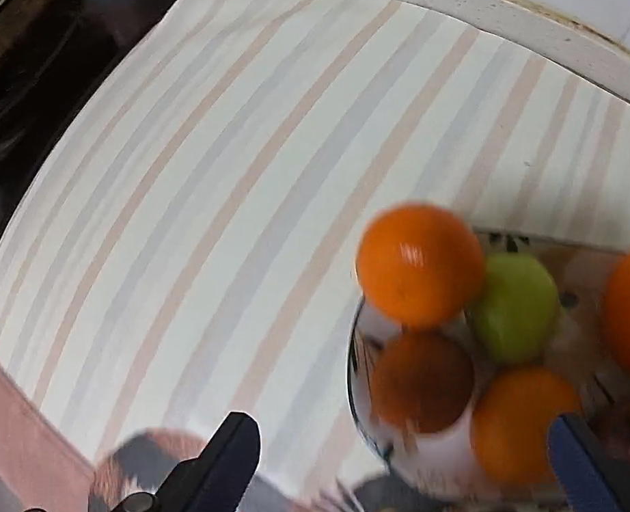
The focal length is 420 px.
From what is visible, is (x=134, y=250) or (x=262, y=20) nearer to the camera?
(x=134, y=250)

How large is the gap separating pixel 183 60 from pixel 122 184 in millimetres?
131

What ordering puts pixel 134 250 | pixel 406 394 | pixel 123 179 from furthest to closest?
pixel 123 179
pixel 134 250
pixel 406 394

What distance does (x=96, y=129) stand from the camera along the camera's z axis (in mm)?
345

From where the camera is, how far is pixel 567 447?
86 millimetres

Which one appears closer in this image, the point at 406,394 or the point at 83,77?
the point at 406,394

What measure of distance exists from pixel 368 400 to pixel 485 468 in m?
0.072

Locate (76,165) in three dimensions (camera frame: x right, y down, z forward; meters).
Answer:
(-0.223, -0.086, 0.335)

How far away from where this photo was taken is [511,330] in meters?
0.186

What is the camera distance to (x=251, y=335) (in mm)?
260

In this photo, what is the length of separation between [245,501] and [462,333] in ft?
0.550

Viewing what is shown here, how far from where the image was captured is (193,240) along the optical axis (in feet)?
0.945

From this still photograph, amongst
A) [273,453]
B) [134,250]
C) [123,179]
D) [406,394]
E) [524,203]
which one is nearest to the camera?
[406,394]

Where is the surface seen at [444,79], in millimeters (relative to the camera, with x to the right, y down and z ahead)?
(97, -144, 304)

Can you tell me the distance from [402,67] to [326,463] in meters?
0.297

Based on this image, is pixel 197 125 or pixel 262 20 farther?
pixel 262 20

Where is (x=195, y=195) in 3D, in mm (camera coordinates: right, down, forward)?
(-89, -45, 300)

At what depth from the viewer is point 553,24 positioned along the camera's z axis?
0.269m

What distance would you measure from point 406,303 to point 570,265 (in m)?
0.121

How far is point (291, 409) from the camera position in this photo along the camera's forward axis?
24.1 centimetres

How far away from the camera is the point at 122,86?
14.08 inches

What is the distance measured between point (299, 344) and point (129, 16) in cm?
42.8

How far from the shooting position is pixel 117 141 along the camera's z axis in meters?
0.334
